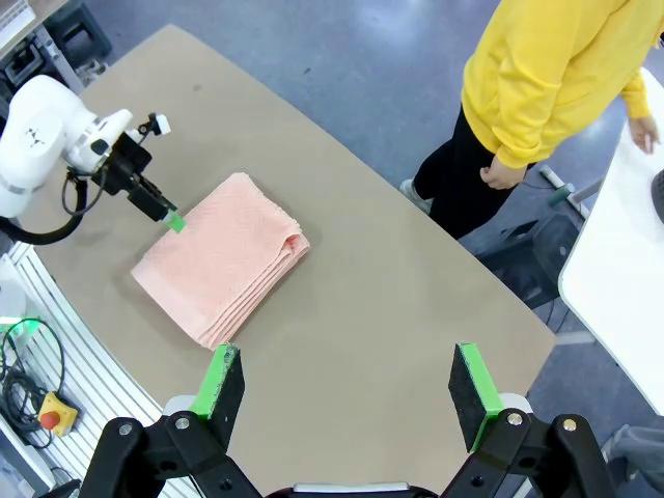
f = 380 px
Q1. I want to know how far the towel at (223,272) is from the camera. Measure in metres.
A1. 0.597m.

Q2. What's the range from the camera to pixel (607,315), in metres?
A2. 0.714m.

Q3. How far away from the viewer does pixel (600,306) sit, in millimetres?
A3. 718mm.

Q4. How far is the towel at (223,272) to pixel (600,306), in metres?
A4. 0.817m.

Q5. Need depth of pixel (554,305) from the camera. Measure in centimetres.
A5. 165.3cm.

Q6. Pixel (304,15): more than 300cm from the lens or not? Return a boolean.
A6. False

